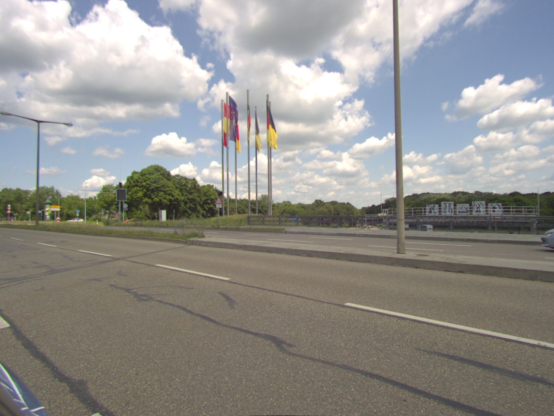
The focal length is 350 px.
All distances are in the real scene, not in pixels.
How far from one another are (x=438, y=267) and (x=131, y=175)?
73.5 metres

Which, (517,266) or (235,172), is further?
(235,172)

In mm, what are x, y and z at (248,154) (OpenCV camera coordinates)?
(-4222, -7798, 52172)

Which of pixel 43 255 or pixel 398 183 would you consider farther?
pixel 43 255

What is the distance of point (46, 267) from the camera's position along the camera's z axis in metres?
9.25

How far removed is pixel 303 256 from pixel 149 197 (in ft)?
241

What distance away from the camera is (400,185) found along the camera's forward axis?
8967 mm

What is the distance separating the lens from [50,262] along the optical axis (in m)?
10.2

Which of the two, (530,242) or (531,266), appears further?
(530,242)

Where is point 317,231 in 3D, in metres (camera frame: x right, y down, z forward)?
(3.11, 1.75, 26.45)

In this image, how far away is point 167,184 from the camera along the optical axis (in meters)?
74.0

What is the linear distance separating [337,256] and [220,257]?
3.43 m

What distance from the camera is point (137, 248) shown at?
13474 mm

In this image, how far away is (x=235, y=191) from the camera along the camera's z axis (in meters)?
59.2

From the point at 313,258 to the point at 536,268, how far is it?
505 centimetres

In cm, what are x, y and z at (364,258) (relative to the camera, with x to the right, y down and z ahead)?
(228, 126, 893)

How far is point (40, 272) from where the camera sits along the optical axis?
8311 millimetres

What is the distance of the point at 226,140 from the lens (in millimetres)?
56130

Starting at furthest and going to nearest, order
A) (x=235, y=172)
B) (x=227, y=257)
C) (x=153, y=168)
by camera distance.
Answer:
(x=153, y=168) → (x=235, y=172) → (x=227, y=257)

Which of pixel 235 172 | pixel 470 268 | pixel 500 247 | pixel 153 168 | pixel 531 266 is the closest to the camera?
pixel 531 266

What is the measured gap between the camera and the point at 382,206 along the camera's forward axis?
44.7 m

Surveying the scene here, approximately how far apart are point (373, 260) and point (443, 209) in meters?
39.3

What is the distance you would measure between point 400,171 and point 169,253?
7601 millimetres
